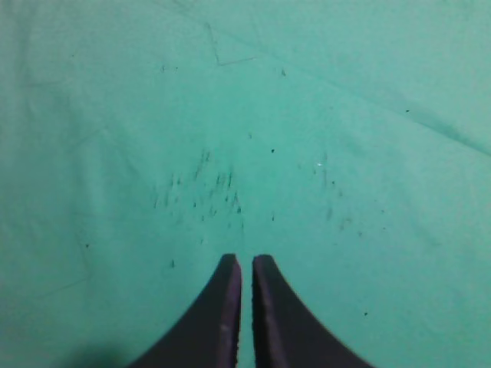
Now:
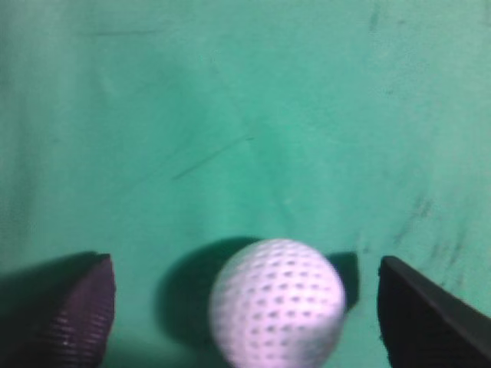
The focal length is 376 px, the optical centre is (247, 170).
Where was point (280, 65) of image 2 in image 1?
[122, 91]
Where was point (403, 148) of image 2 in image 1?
[190, 126]
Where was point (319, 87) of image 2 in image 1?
[143, 100]
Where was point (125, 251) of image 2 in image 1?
[39, 195]
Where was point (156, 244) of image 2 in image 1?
[57, 190]
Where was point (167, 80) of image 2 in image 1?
[64, 103]
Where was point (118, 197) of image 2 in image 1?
[36, 165]
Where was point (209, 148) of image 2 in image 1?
[87, 135]
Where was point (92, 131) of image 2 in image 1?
[24, 131]
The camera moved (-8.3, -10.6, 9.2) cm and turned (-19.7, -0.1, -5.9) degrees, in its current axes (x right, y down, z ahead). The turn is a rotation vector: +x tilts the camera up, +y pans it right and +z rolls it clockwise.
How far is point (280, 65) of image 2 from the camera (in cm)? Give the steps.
In image 1: (122, 91)
Lens distortion: small
Without the rotation = (122, 91) rotated by (19.7, 0.1, 5.9) degrees = (121, -76)
Disparity in x = 121 − 280 = -159 px
Pixels from centre = 121 − 247 = -126 px
Depth = (focal length × move right − pixels from centre × move ahead) ÷ disparity = (376 × (-8.3) − (-126) × 9.2) ÷ (-159) = (-3120.8 − (-1159.2)) ÷ (-159) = -1961.6 ÷ (-159) = 12.3 cm
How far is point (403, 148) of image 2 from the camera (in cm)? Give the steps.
In image 1: (190, 126)
Lens distortion: small
Without the rotation = (190, 126) rotated by (19.7, 0.1, 5.9) degrees = (197, -23)
Disparity in x = 197 − 403 = -206 px
Pixels from centre = 197 − 247 = -50 px
Depth = (focal length × move right − pixels from centre × move ahead) ÷ disparity = (376 × (-8.3) − (-50) × 9.2) ÷ (-206) = (-3120.8 − (-460)) ÷ (-206) = -2660.8 ÷ (-206) = 12.9 cm
